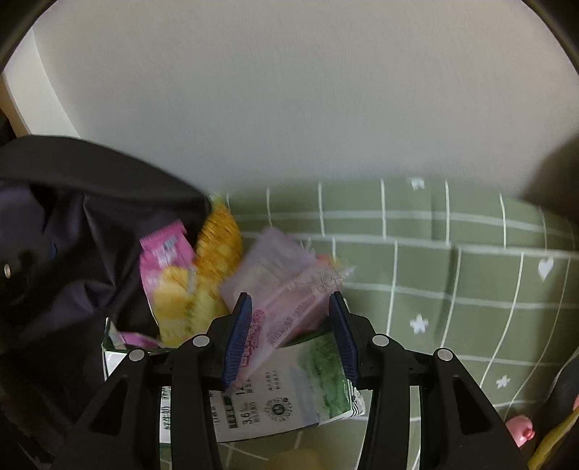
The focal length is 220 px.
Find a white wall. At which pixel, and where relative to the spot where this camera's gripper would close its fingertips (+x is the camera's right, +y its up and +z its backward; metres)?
(290,109), offset (-0.001, 0.115, 0.015)

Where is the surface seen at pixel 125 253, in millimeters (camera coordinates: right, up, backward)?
(-179, -12, -195)

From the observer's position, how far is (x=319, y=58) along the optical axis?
0.083m

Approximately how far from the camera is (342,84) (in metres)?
0.094

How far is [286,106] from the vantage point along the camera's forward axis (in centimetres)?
11.4

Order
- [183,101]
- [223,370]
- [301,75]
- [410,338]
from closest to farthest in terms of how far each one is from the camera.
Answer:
[223,370]
[301,75]
[183,101]
[410,338]

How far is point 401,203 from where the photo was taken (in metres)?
0.143

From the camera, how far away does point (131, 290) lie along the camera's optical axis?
18.7cm

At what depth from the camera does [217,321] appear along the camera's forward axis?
9.6cm

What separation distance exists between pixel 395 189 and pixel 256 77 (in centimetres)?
11.8

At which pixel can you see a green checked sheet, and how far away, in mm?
(452, 289), 119 mm

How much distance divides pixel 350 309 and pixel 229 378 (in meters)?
0.114

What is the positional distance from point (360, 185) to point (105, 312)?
0.275 meters

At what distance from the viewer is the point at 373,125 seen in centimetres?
11.0

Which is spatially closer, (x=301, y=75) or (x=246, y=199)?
(x=301, y=75)

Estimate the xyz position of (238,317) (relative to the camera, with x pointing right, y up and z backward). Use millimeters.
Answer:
(-24, -34, -98)

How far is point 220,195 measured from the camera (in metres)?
0.202

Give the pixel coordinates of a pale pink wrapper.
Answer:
(286, 289)

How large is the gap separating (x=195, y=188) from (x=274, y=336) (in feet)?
0.520

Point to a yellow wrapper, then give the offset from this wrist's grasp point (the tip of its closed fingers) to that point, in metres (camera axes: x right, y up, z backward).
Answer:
(221,235), offset (-0.056, 0.043, -0.046)

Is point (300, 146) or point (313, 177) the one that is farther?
point (313, 177)

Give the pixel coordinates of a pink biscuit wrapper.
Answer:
(170, 275)

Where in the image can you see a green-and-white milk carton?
[290,391]
